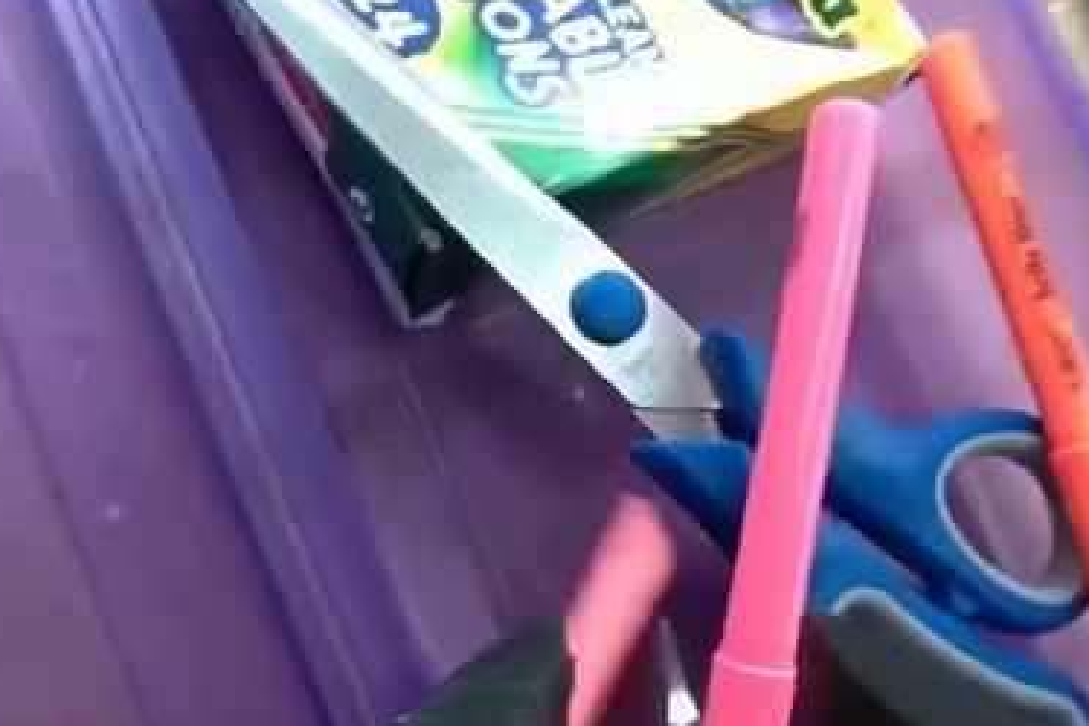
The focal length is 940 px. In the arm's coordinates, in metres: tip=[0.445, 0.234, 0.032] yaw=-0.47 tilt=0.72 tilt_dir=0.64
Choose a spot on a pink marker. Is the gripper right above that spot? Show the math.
Pink marker: pixel (753, 672)
Going straight down, the gripper lands at: (699, 658)
Offset right in the image ≈ -0.003 m
Offset up in the image ≈ -0.004 m
Image right, in the arm's axes = (cos(yaw), sin(yaw)) = (cos(-0.47), sin(-0.47)) = (0.892, -0.453)
Image up, in the arm's axes = (-sin(yaw), cos(yaw)) = (0.453, 0.892)
Move = offset right × image right + offset up × image up = -0.003 × (0.892, -0.453) + (-0.004) × (0.453, 0.892) = (-0.004, -0.002) m
New position = tip + move = (0.445, 0.234) + (-0.004, -0.002) = (0.441, 0.232) m
Length of the move = √((-0.004)² + (-0.002)²) = 0.004 m
Lined up (within 0.02 m)? 0.004 < 0.02, so yes
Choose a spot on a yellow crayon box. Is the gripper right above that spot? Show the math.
Yellow crayon box: pixel (643, 76)
Going straight down, the gripper lands at: (699, 658)
Offset right in the image ≈ -0.003 m
Offset up in the image ≈ 0.084 m
Image right, in the arm's axes = (cos(yaw), sin(yaw)) = (cos(-0.47), sin(-0.47)) = (0.892, -0.453)
Image up, in the arm's axes = (-sin(yaw), cos(yaw)) = (0.453, 0.892)
Move = offset right × image right + offset up × image up = -0.003 × (0.892, -0.453) + 0.084 × (0.453, 0.892) = (0.035, 0.076) m
New position = tip + move = (0.445, 0.234) + (0.035, 0.076) = (0.480, 0.310) m
Length of the move = √(0.035² + 0.076²) = 0.084 m
Lined up (within 0.02 m)? 0.084 ≥ 0.02, so no
